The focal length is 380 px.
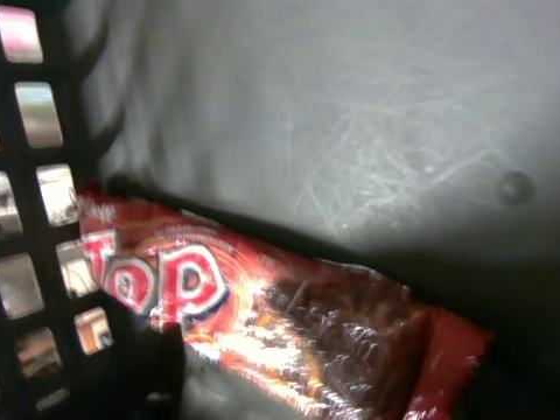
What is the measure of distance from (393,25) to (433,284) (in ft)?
0.203

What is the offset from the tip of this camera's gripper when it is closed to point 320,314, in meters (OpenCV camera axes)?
(0.002, -0.007, 0.000)

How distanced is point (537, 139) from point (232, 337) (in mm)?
93

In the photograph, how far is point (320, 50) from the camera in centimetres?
9.6

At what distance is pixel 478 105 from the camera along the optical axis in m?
0.076

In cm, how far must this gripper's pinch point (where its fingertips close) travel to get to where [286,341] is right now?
0.8

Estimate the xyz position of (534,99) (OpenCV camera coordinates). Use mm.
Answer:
(50, -21, 69)

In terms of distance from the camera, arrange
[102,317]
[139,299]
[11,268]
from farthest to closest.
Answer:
[102,317] → [11,268] → [139,299]

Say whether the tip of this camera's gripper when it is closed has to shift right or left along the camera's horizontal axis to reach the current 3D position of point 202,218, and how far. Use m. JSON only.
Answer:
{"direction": "left", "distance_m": 0.036}

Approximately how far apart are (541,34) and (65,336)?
20.4 cm

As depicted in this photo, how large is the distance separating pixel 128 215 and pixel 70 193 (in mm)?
45

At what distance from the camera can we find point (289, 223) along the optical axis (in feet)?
0.387

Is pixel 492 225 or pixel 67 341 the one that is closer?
pixel 492 225

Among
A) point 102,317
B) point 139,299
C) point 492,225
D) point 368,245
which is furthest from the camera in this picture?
point 102,317

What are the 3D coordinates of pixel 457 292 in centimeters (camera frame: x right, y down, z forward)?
(4.2, 2.0, 8.7)

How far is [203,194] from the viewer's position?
0.468 ft

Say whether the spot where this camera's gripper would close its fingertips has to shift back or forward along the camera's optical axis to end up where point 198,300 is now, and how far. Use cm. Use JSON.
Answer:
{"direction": "forward", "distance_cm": 2.7}

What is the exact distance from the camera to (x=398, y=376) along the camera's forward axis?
0.273ft

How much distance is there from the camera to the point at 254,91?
11.3cm

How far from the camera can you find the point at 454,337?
0.080 meters

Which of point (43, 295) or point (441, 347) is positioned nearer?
point (441, 347)

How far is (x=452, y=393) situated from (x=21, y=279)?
170 millimetres

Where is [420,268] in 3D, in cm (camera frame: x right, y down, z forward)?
(3.5, 1.5, 9.2)

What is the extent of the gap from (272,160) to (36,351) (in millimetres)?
138

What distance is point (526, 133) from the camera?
2.79 inches

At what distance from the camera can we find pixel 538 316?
0.249 feet
